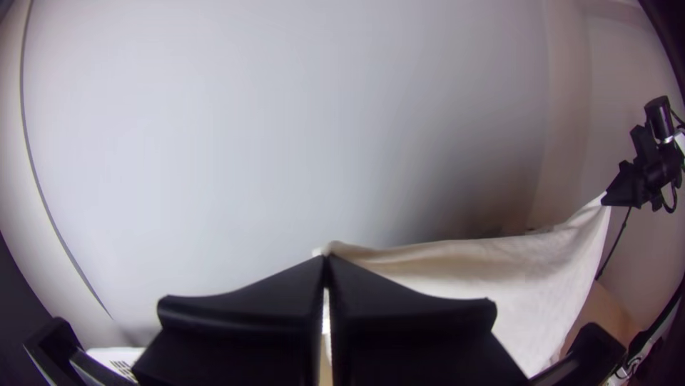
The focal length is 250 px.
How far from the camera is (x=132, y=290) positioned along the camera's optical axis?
53.3cm

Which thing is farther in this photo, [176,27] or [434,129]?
[434,129]

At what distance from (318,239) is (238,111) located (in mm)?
349

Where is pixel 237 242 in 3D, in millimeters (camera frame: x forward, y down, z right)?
(550, 106, -208)

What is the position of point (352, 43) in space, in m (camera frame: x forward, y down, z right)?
(0.434, -0.318, 0.056)

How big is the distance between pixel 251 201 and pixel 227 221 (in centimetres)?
7.7

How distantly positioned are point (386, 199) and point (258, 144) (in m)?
0.333

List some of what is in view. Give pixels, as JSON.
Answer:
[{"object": "shirt", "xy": [514, 279]}]

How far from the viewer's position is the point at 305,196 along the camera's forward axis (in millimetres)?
546

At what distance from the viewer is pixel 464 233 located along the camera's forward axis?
74.3 centimetres

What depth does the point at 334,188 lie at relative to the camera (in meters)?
0.555

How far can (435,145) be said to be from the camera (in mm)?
578

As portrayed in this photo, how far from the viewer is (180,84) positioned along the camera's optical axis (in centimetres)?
38.8

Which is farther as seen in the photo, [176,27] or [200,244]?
[200,244]

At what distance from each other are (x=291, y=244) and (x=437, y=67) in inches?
22.23

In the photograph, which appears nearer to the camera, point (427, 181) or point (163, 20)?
point (163, 20)

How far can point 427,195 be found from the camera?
633 mm

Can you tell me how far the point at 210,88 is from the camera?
0.408 meters
